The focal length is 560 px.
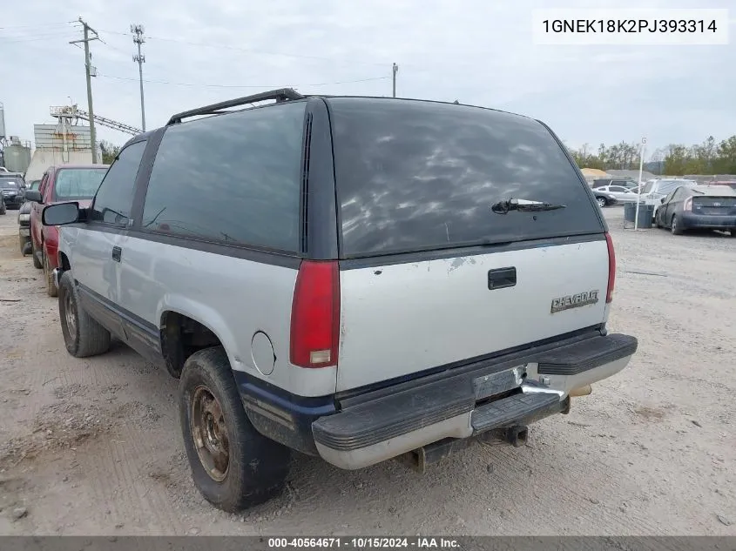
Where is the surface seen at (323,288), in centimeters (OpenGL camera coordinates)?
(-17, -5, -214)

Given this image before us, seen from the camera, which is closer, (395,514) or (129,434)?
(395,514)

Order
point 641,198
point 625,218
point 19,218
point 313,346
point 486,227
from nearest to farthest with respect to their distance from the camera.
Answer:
point 313,346 < point 486,227 < point 19,218 < point 625,218 < point 641,198

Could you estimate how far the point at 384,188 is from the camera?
2.41 meters

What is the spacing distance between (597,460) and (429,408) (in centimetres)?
167

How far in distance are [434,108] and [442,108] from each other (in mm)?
58

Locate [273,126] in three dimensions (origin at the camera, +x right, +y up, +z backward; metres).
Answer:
(-0.45, 0.70, -2.64)

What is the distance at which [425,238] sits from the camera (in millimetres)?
2449

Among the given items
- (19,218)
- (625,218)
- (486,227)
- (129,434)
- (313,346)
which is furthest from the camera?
(625,218)

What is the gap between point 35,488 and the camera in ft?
10.2

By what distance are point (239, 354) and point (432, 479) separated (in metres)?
1.44

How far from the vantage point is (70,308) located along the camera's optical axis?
5.26 meters

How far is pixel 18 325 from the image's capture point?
6.35m

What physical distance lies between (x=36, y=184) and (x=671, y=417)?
1662cm

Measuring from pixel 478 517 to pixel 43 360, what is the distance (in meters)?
4.31

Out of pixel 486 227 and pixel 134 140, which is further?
pixel 134 140

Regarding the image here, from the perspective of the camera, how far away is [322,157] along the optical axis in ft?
7.61

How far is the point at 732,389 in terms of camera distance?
4383 mm

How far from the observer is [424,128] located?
271cm

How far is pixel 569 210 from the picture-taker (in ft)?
10.1

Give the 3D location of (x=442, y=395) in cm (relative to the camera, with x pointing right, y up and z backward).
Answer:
(32, -51, -238)

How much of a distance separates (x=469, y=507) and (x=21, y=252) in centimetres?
1264

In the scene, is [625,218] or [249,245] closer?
[249,245]
